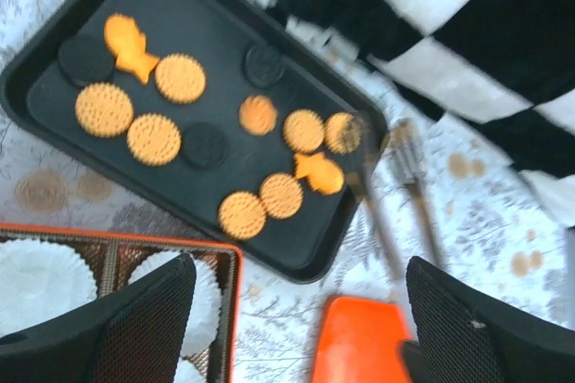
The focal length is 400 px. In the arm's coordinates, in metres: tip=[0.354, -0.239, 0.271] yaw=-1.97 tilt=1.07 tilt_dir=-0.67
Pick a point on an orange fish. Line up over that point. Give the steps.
Orange fish: pixel (127, 42)
Spot straight below the gripper: (187, 265)
Gap right in the picture: about -0.066 m
Gap up in the picture: about 0.210 m
Picture right, in the arm's axes = (cos(yaw), sin(yaw)) = (cos(-1.97), sin(-1.97)) = (-0.389, -0.921)
Picture up, in the arm's axes = (-sin(yaw), cos(yaw)) = (0.921, -0.389)
Move = gap right * picture right + gap up * picture up = -0.066 * (-0.389, -0.921) + 0.210 * (0.921, -0.389) = (0.219, -0.021) m
Target = tip + move = (0.354, -0.239) + (0.219, -0.021) = (0.573, -0.260) m
Length of the move = sqrt(0.219^2 + (-0.021)^2) = 0.220 m
Lined up already (within 0.02 m)? 0.220 >= 0.02, so no
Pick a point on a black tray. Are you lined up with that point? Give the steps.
Black tray: pixel (198, 21)
Spot straight below the gripper: (187, 265)
Gap right in the picture: about 0.000 m
Gap up in the picture: about 0.256 m
Picture right, in the arm's axes = (cos(yaw), sin(yaw)) = (cos(-1.97), sin(-1.97)) = (-0.389, -0.921)
Picture up, in the arm's axes = (-sin(yaw), cos(yaw)) = (0.921, -0.389)
Move = gap right * picture right + gap up * picture up = 0.000 * (-0.389, -0.921) + 0.256 * (0.921, -0.389) = (0.236, -0.100) m
Target = tip + move = (0.354, -0.239) + (0.236, -0.100) = (0.590, -0.339) m
Length of the move = sqrt(0.236^2 + (-0.100)^2) = 0.256 m
Lined up (within 0.02 m)? 0.256 >= 0.02, so no
